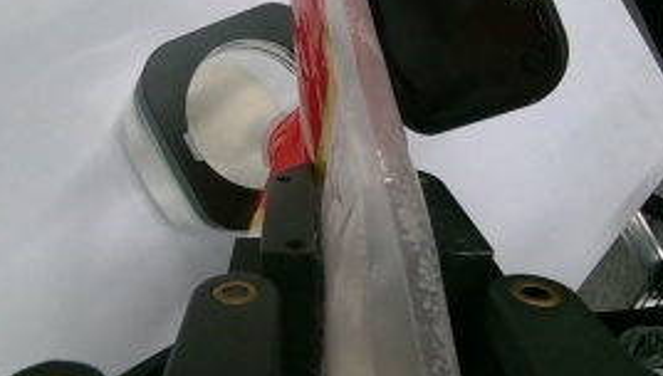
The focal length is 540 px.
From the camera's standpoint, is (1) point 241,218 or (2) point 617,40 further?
(2) point 617,40

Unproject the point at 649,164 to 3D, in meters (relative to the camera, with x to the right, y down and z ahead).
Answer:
(0.243, -0.018, 0.427)

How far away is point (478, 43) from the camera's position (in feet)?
0.581

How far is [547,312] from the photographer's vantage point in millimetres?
73

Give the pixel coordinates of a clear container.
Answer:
[194,139]

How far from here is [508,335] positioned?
0.231 feet

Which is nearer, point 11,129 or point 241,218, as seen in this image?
point 241,218

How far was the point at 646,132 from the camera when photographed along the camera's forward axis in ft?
1.405

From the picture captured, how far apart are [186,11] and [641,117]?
1.144 ft

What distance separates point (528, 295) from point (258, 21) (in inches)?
6.19

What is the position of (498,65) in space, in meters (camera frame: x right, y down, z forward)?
(0.053, -0.039, 0.175)

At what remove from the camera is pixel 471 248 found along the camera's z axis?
8.4 cm

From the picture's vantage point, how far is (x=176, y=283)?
25.8 centimetres

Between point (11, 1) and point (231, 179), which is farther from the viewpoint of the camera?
point (11, 1)

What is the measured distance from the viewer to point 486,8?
0.170 m

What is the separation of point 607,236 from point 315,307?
14.77 inches

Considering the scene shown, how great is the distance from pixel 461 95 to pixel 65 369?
15.8 centimetres

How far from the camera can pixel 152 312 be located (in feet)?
0.826
